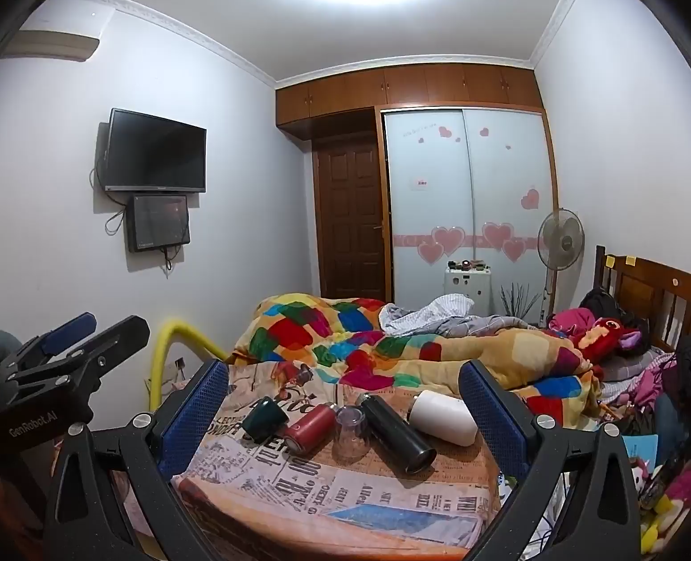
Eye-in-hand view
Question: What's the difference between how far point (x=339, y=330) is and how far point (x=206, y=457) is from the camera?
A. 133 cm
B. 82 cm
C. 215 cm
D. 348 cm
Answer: B. 82 cm

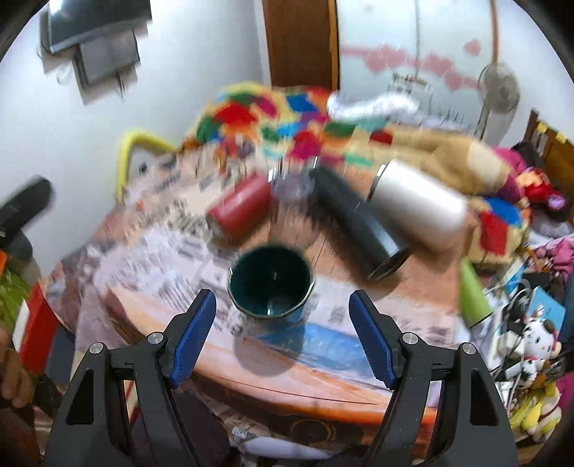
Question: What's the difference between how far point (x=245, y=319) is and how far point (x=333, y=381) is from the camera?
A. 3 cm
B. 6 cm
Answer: B. 6 cm

